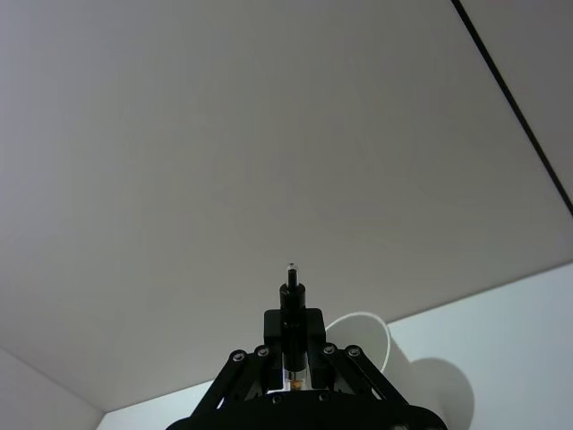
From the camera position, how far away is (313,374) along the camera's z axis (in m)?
0.147

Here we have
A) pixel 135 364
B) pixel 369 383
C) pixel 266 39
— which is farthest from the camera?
pixel 135 364

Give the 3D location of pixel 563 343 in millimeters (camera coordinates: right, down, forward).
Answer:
(230, 106, 287)

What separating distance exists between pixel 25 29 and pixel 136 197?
181 mm

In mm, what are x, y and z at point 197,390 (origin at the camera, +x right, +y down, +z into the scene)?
(-153, 311, 623)

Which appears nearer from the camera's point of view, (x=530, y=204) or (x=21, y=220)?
(x=530, y=204)

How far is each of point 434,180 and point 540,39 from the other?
120 mm

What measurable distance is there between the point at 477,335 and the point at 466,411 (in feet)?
0.244

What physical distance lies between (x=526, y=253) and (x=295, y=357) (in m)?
0.283

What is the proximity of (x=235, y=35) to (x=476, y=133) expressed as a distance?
205 millimetres

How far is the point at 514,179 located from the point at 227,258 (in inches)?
11.94

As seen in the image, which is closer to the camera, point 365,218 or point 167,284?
point 365,218

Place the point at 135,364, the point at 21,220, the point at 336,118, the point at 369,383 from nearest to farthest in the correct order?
1. the point at 369,383
2. the point at 336,118
3. the point at 21,220
4. the point at 135,364

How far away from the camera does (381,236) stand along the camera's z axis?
0.356 metres

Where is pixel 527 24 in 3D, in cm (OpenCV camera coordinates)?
(16.0, -12.5, 22.9)

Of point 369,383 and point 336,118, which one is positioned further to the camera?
point 336,118

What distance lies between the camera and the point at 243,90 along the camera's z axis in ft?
0.982

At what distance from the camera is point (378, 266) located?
0.380 meters

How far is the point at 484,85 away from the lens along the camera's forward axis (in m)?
0.255

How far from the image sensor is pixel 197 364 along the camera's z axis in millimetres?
593

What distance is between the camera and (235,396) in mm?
132

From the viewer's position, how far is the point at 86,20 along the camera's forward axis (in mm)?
293

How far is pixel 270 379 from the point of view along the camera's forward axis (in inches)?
5.84
